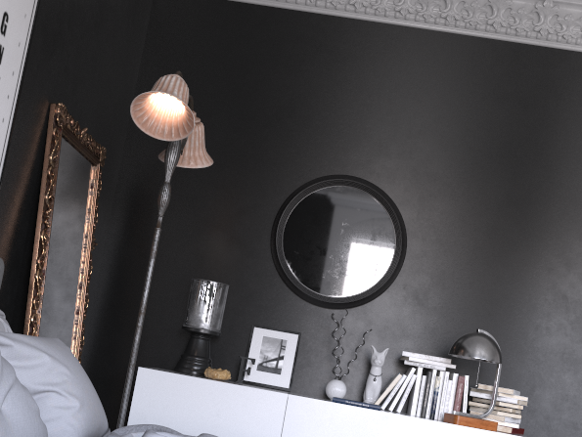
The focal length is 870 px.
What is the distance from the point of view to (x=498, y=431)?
5254mm

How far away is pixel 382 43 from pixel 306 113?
73 centimetres

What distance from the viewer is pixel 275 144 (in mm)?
6082

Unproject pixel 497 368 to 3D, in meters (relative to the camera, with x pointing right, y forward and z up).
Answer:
(1.26, 5.29, -0.92)

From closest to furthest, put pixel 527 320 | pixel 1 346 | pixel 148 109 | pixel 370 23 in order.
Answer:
pixel 1 346
pixel 148 109
pixel 527 320
pixel 370 23

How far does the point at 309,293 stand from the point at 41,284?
1.99 metres

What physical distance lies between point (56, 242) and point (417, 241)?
2.46 m

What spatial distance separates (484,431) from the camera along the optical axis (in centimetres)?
506

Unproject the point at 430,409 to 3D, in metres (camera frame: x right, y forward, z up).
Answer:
(0.88, 5.38, -1.19)

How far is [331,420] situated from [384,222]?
149 cm

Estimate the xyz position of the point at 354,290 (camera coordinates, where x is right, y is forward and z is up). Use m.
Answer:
(0.43, 5.85, -0.49)

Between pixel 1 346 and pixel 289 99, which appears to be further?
pixel 289 99

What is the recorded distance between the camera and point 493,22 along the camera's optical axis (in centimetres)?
615

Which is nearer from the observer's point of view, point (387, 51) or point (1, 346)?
point (1, 346)

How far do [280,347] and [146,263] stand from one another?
1098 mm

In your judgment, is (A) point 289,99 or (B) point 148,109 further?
(A) point 289,99

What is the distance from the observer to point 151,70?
6206 mm

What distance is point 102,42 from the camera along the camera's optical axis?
17.3ft

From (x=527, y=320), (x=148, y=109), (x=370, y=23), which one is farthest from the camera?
(x=370, y=23)

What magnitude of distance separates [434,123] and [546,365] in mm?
1799

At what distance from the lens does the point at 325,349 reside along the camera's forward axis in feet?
19.1

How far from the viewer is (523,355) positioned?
577 centimetres

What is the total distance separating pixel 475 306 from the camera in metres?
5.84
